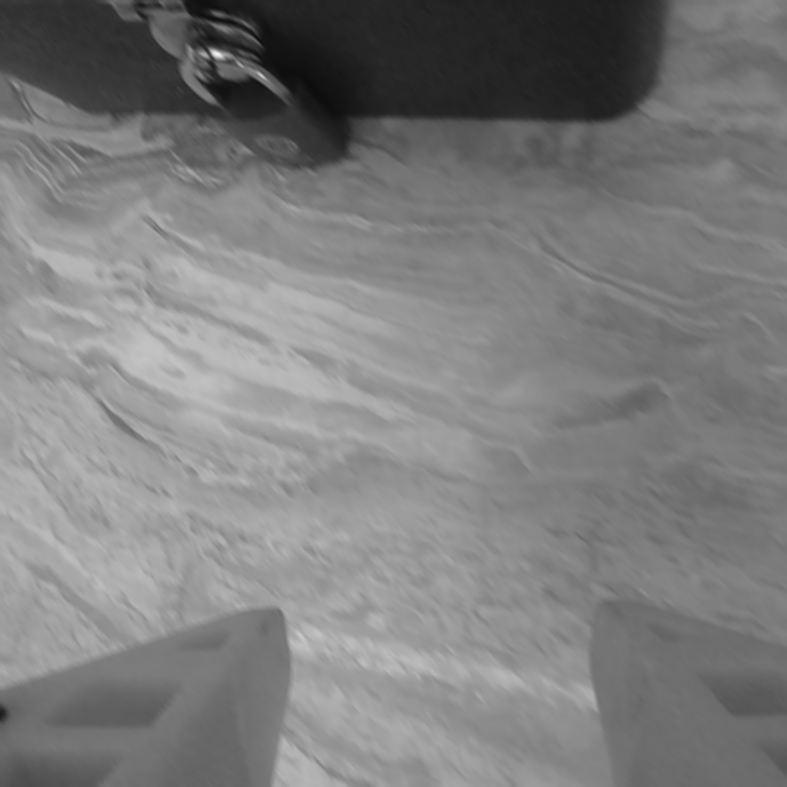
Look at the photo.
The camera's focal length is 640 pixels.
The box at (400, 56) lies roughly 4.2 in from the fingertips.
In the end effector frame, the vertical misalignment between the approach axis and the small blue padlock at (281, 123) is 2.6 in up.
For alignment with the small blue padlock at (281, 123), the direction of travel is left.
